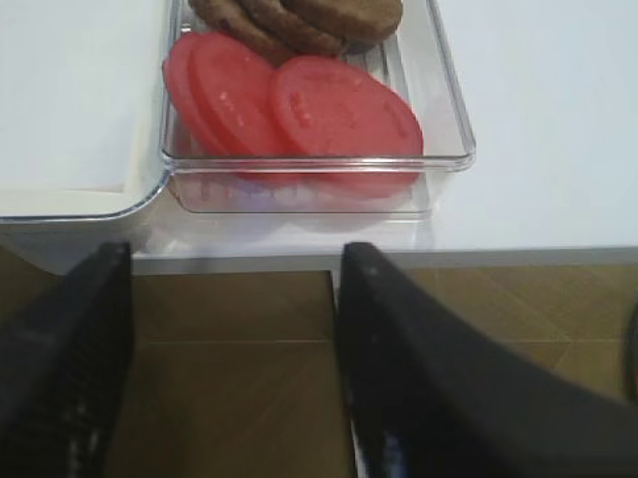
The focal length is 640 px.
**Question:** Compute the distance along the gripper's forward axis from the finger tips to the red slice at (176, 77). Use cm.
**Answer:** 17cm

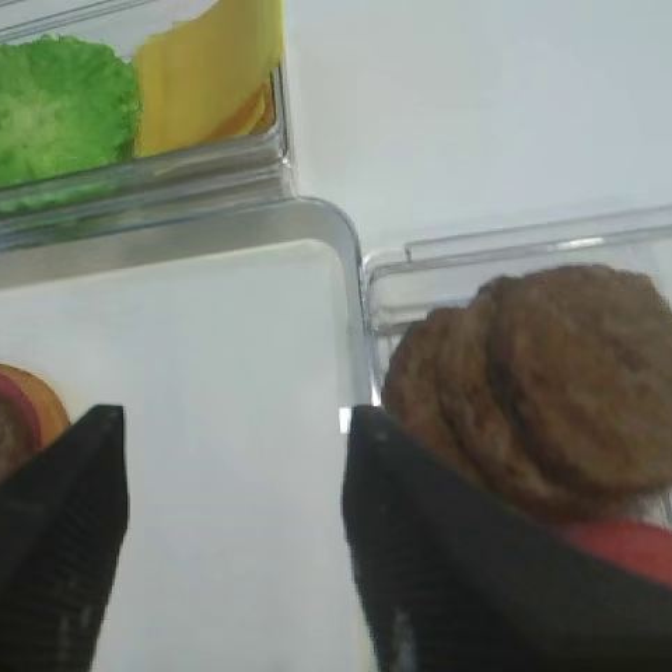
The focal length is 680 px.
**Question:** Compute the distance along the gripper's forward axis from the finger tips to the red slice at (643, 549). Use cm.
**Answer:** 10cm

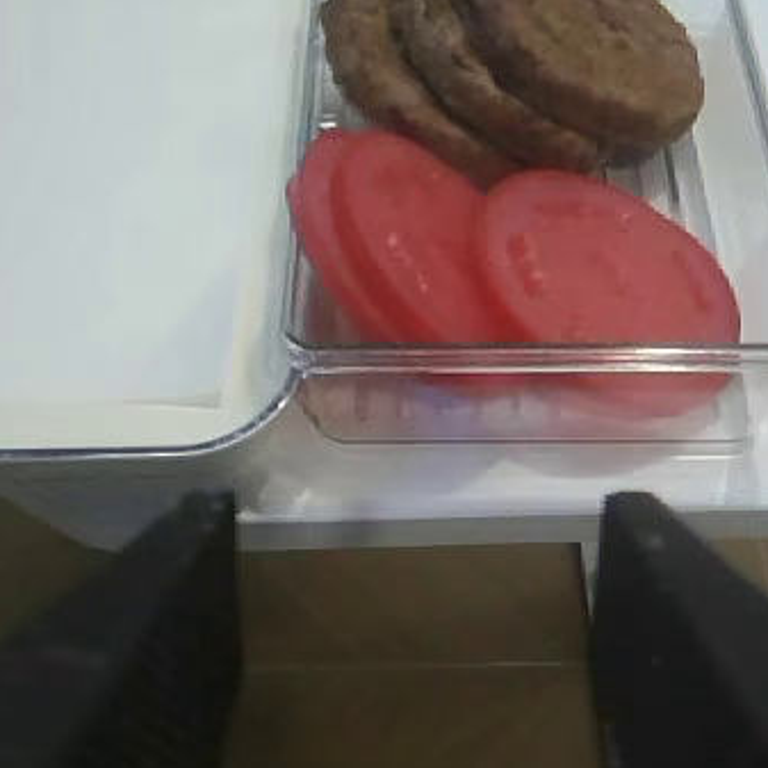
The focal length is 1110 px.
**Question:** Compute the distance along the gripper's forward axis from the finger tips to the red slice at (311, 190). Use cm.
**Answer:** 17cm

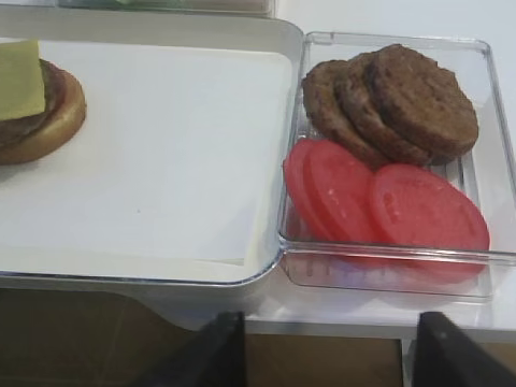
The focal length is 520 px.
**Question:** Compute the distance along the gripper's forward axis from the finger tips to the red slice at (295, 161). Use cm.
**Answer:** 18cm

